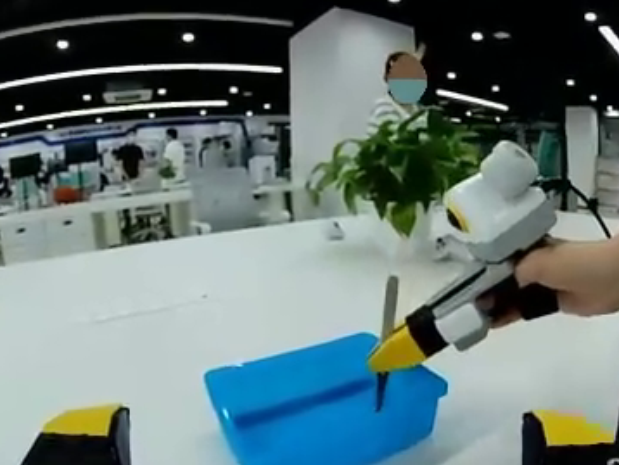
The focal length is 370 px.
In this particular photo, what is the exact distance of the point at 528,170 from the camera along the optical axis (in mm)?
220

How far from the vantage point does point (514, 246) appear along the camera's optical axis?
22.5 cm

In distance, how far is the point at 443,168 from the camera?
0.70 meters

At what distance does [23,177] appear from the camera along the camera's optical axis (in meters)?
4.04

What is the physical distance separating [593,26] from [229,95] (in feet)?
15.79

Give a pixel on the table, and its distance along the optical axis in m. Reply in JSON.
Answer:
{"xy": [66, 324], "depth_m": 0.486}

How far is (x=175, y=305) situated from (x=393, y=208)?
46.9 centimetres

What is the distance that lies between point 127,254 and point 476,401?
0.93 meters

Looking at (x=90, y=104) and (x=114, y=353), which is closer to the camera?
(x=114, y=353)

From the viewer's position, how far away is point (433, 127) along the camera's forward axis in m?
0.74

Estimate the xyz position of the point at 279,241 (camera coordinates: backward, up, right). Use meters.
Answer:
(-1.024, -0.025, -0.085)

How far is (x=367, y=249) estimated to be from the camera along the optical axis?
0.90 m

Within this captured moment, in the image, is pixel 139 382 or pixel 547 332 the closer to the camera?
pixel 139 382

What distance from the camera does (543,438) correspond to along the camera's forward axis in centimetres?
7.0

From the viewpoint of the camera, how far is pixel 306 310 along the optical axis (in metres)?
0.55

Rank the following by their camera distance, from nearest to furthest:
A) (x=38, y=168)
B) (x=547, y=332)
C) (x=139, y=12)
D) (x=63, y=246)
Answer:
(x=547, y=332)
(x=63, y=246)
(x=139, y=12)
(x=38, y=168)

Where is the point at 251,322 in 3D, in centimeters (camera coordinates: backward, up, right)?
(-51.1, -12.9, -8.4)

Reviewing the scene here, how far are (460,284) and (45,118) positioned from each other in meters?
5.94
